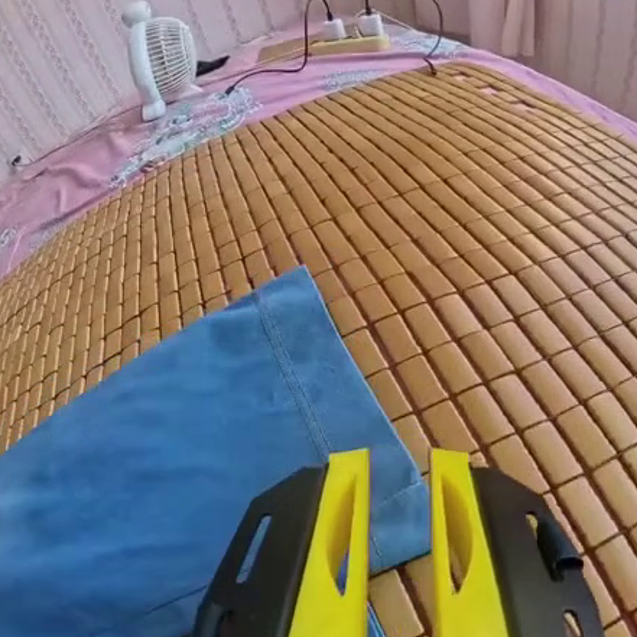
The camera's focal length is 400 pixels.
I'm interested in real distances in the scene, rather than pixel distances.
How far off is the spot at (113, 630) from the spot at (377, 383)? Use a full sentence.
A straight line from the spot at (377, 383) to the spot at (113, 630) would be 25 cm long.
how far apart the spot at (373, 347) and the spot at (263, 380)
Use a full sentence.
distance from the spot at (373, 347) to the spot at (263, 380) is roughly 8 cm
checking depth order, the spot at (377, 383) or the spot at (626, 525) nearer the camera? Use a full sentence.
For the spot at (377, 383) versus the spot at (626, 525), closer to the camera is the spot at (626, 525).
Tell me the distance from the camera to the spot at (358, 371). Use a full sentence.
The z-distance from the camera to the spot at (358, 371) is 28 cm.
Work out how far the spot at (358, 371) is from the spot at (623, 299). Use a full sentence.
The vector from the spot at (358, 371) to the spot at (623, 299) has a length of 22 cm.
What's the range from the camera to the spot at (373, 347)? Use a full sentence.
Relative to the camera, the spot at (373, 347) sits at a depth of 29 cm.
